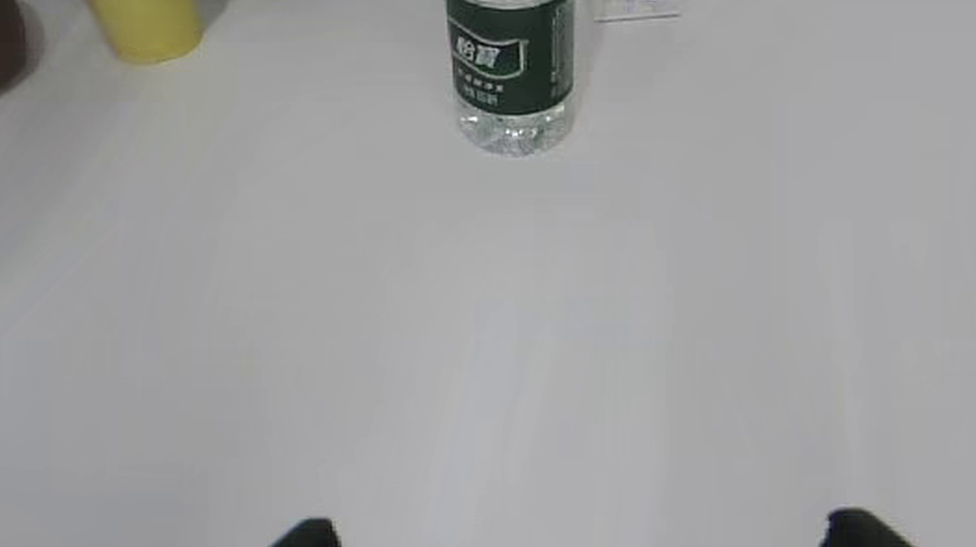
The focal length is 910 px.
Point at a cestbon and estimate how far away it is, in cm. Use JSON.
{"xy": [511, 65], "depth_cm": 39.1}
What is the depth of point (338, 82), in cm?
45.8
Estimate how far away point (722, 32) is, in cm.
49.2
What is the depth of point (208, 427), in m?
0.334
